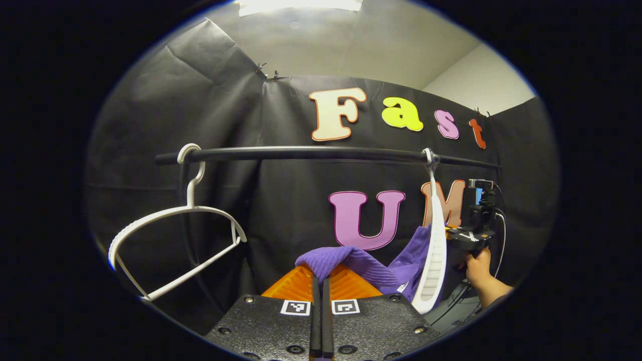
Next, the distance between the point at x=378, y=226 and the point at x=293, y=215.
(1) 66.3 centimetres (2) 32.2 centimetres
2
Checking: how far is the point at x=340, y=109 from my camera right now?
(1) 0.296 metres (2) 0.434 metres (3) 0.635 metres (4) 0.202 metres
3
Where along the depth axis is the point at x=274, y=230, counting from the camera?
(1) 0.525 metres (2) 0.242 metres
1
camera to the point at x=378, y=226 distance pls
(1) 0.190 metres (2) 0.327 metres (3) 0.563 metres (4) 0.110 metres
3
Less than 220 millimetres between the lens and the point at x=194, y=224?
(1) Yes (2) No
2
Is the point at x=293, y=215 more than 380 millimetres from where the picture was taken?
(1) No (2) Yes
2
